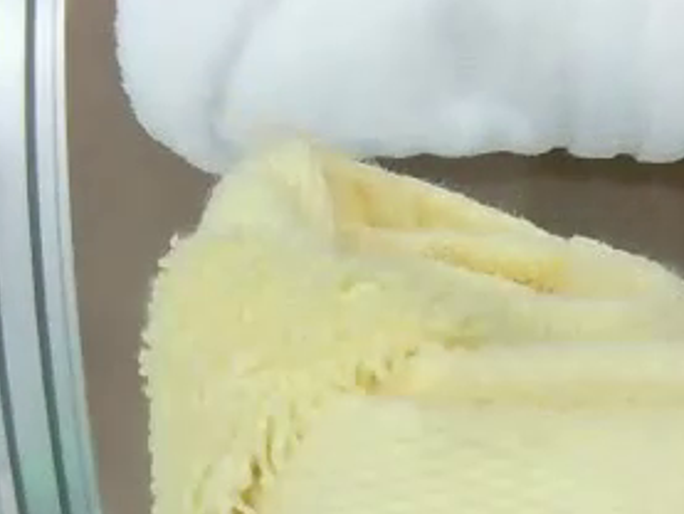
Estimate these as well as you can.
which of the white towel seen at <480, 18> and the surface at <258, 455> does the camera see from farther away white towel seen at <480, 18>
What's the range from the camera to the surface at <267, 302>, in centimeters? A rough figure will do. 9
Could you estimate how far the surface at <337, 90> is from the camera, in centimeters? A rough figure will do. 24
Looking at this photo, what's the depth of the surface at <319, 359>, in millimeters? 85
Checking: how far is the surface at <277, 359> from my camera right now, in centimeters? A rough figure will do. 9
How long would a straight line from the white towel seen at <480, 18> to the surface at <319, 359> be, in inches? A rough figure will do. 7
